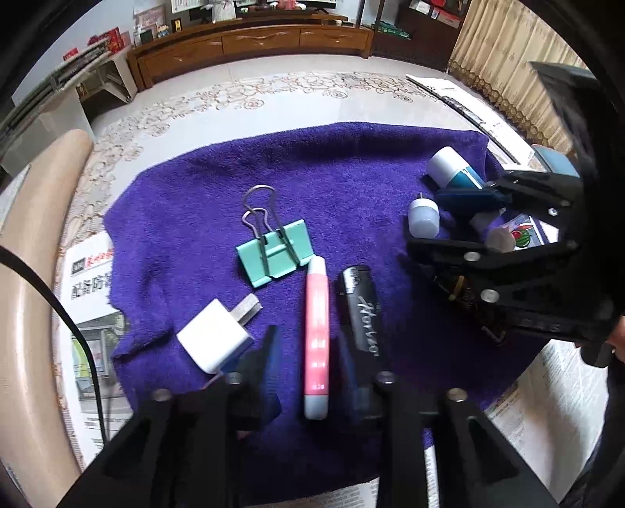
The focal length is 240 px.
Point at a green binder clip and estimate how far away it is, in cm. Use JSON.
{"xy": [275, 254], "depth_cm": 13.4}
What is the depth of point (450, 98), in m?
0.29
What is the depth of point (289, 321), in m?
0.13
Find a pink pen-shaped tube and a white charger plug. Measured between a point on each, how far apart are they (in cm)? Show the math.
Pink pen-shaped tube: at (316, 344), depth: about 11.6 cm
White charger plug: at (213, 340), depth: about 10.1 cm
Gap in the image plane: about 4.8 cm
Depth gap = 11.6 - 10.1 = 1.5 cm
Straight-line distance = sqrt(gap in the image plane^2 + depth gap^2) = sqrt(4.8^2 + 1.5^2) = 5.0 cm
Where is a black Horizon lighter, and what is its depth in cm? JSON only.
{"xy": [361, 313], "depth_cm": 12.4}
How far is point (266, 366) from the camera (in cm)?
9.0
